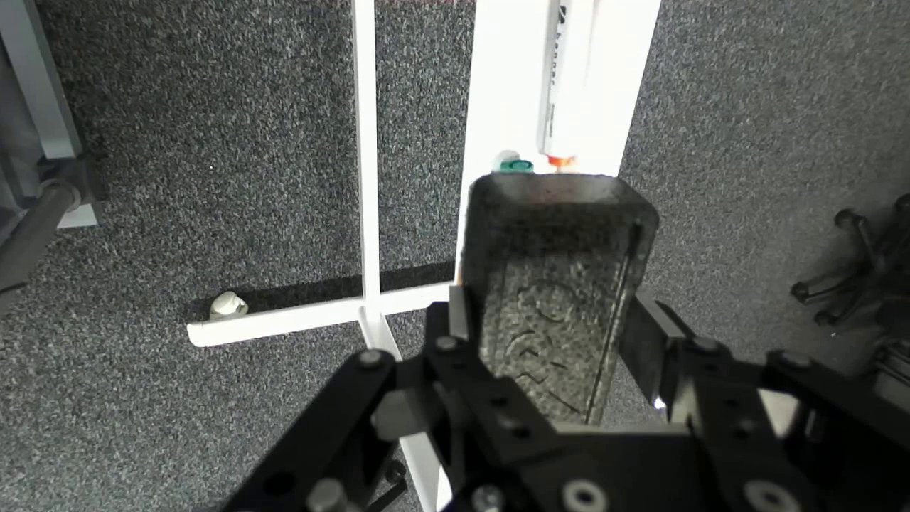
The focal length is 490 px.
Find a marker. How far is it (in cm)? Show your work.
Pixel: (566, 55)
Edges: (543, 82), (584, 86)
Size in pixels = √((584 - 543)² + (86 - 82)²) = 41 px
Real size ≈ 2.2 cm
Distance from the camera = focal length · real size / size in pixels = 490 · 2.2 / 41 = 26.3 cm
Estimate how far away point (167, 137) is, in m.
0.914
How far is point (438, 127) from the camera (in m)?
1.099
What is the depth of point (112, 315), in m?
1.043
